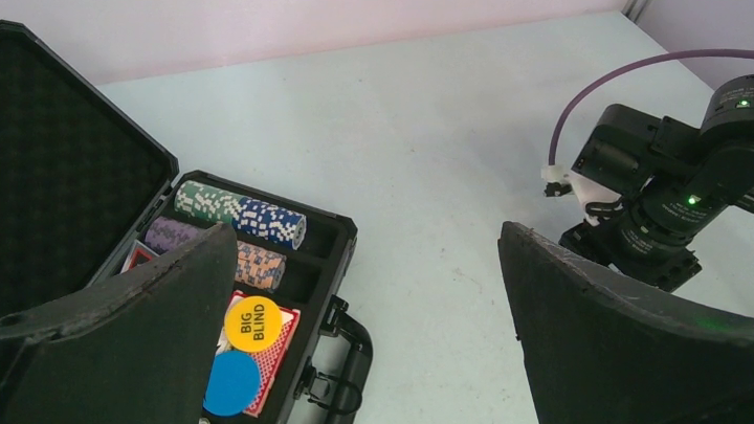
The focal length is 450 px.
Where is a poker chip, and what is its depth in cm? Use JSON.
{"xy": [272, 223], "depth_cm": 46.3}
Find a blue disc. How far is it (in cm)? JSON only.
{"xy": [235, 378], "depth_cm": 37.0}
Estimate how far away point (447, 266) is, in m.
0.527
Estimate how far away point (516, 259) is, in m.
0.132
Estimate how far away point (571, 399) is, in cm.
9.7
